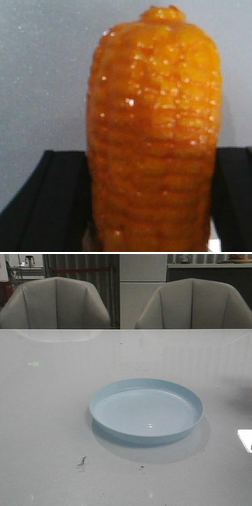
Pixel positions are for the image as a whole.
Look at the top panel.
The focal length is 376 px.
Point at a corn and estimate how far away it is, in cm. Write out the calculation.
Pixel: (154, 145)
Endpoints: (87, 137), (217, 137)
Size in pixels = 217 - 87 = 130 px
Physical size ≈ 3.6 cm
Distance from the camera = focal length · physical size / size in pixels = 376 · 3.6 / 130 = 10.4 cm
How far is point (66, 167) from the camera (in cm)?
10.0
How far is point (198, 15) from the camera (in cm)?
15.0
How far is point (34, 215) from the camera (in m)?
0.084
